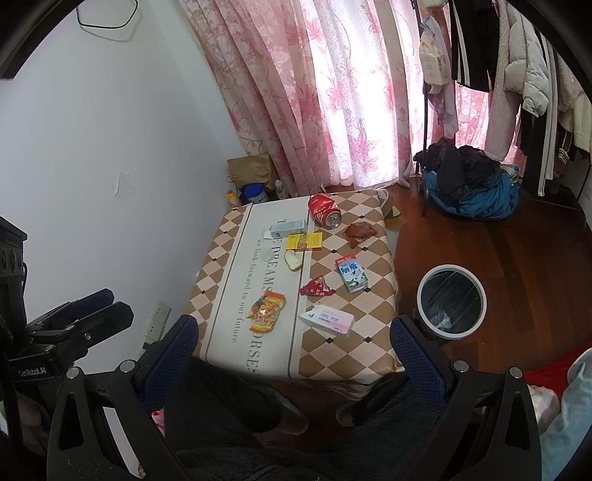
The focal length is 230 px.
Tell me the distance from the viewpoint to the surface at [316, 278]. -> Approximately 540 millimetres.
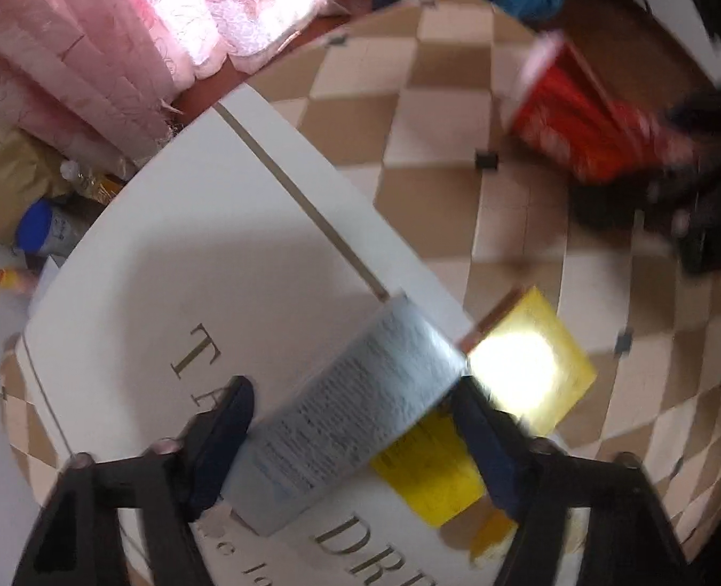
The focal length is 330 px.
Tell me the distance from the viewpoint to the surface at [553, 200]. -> Approximately 142 millimetres.
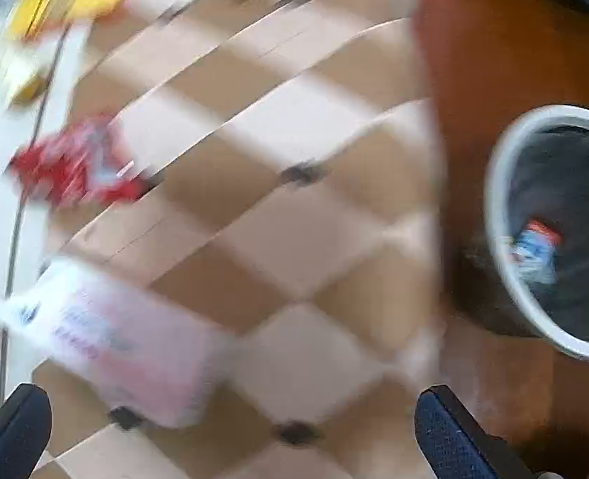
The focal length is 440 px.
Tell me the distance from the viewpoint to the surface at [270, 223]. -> Approximately 210 millimetres.
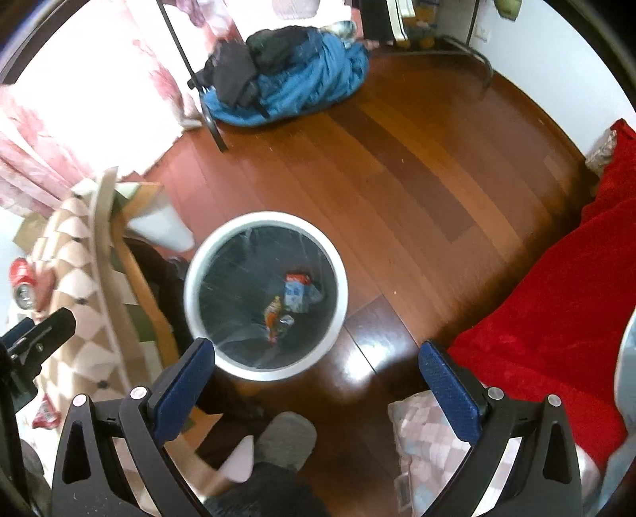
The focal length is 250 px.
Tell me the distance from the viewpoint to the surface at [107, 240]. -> Approximately 337 millimetres.
